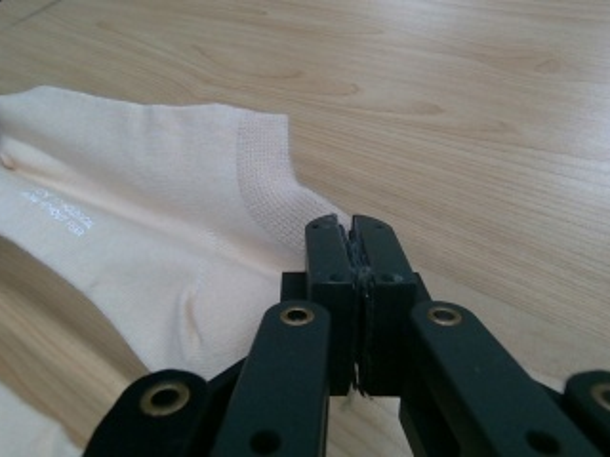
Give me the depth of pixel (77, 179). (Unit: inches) 6.6 in
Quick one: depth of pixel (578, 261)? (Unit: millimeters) 152 mm
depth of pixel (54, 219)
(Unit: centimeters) 16.2 cm
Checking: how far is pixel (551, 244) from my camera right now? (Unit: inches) 6.2 in
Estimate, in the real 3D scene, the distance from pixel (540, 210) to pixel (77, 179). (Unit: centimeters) 19.0 cm
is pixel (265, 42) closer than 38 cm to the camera Yep
